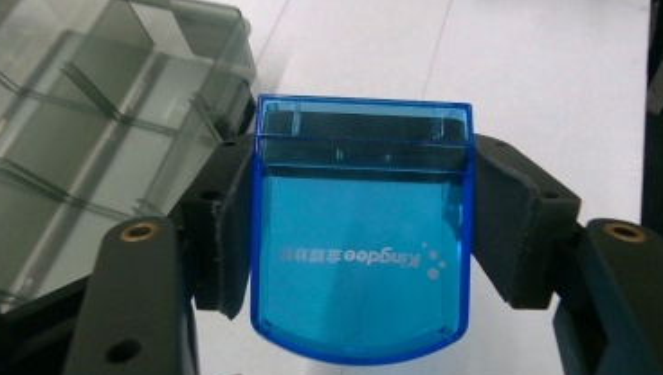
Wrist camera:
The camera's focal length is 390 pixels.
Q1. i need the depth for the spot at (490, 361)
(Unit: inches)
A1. 6.1

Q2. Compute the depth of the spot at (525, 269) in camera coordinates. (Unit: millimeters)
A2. 82

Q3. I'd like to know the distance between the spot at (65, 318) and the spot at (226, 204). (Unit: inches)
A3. 1.3

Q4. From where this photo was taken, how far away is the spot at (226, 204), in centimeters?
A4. 7.7

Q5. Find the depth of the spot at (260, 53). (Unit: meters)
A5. 0.221

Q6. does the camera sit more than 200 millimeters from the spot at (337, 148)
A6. No

